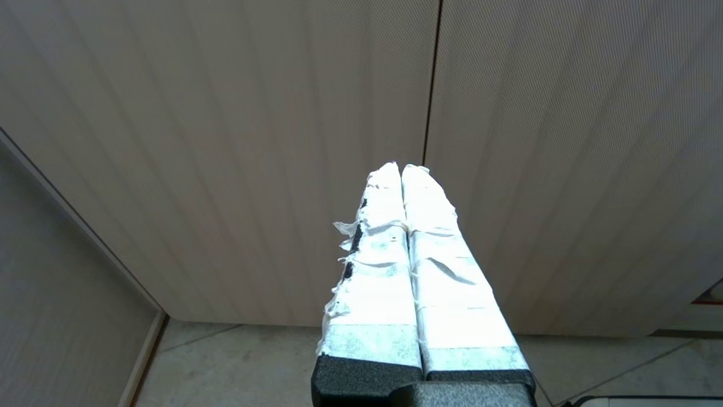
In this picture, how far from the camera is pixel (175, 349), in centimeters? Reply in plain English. The estimated depth of pixel (175, 349) from the camera is 77.0 centimeters.
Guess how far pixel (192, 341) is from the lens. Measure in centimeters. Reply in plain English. Along the camera's viewing axis, pixel (192, 341) is 77.9 centimeters out.
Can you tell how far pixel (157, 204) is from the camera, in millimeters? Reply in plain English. Pixel (157, 204) is at a depth of 486 millimeters.
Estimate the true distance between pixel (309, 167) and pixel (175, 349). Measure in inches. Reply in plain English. Measured point to point, pixel (309, 167) and pixel (175, 349) are 21.6 inches apart.
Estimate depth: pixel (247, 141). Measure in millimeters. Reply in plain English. The z-distance from the camera to pixel (247, 141) is 399 millimeters.
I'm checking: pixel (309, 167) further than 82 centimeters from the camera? nope
